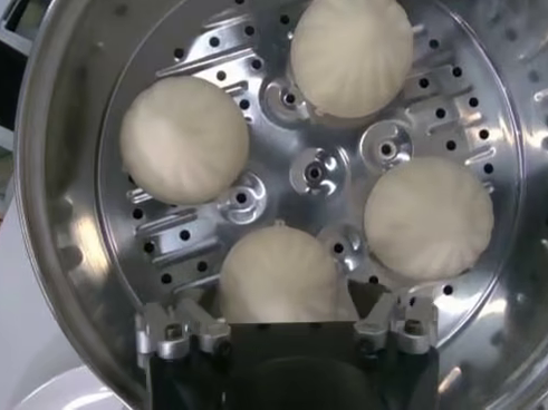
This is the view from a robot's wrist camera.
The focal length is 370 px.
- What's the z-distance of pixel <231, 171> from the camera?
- The distance between the lens and pixel <231, 171> is 21.4 cm.
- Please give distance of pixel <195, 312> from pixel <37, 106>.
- Pixel <37, 106> lies at a distance from pixel <195, 312> of about 12.2 cm.
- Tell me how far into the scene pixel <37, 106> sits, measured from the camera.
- The camera is separated from pixel <37, 106> by 17.2 cm.
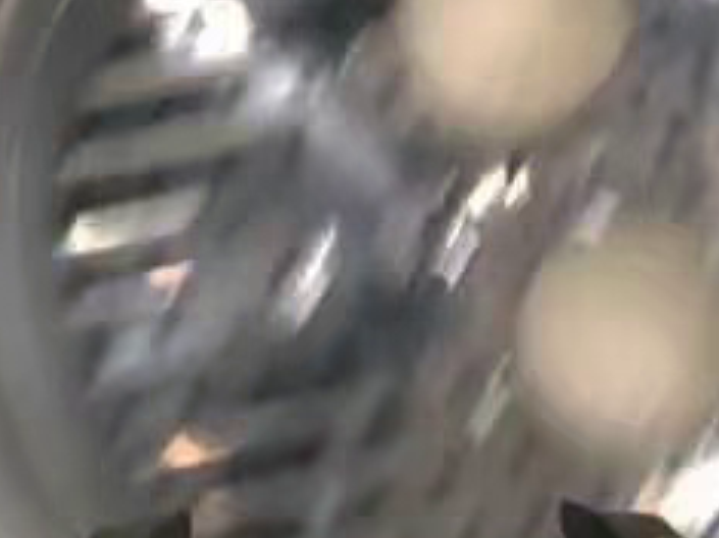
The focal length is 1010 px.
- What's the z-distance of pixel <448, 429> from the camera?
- The distance between the lens and pixel <448, 429> is 34.0 cm.
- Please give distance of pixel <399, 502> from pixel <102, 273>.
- Pixel <102, 273> lies at a distance from pixel <399, 502> of about 12.3 cm.
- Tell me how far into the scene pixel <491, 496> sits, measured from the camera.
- The camera is separated from pixel <491, 496> by 34.0 cm.
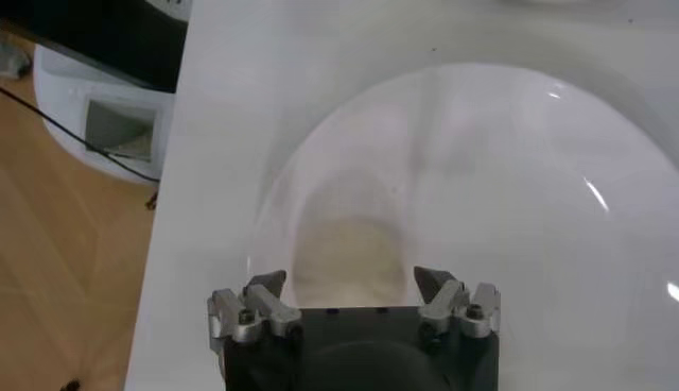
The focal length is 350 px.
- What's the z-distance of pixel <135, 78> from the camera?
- The distance between the lens and pixel <135, 78> is 75.9 cm.
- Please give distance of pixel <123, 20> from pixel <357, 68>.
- Pixel <357, 68> lies at a distance from pixel <123, 20> of about 65.7 cm.
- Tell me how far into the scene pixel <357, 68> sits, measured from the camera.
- The camera is separated from pixel <357, 68> by 28.0 cm.
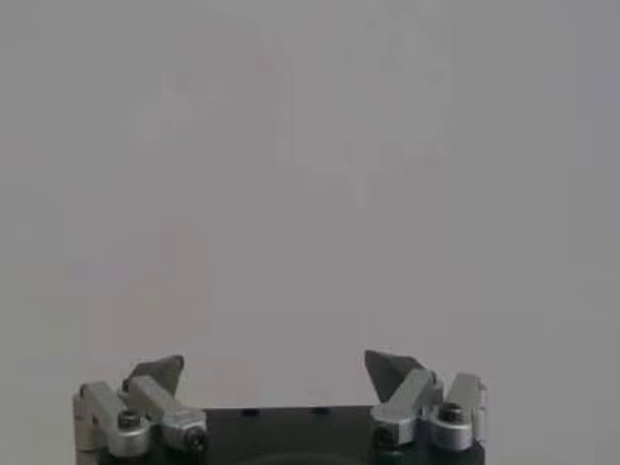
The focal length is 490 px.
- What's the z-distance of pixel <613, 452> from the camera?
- The distance between the lens and pixel <613, 452> is 35.7 cm.
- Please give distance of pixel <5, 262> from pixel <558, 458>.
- Pixel <558, 458> lies at a distance from pixel <5, 262> of about 46.3 cm.
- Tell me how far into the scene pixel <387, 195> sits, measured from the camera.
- The camera is separated from pixel <387, 195> by 38.3 cm.
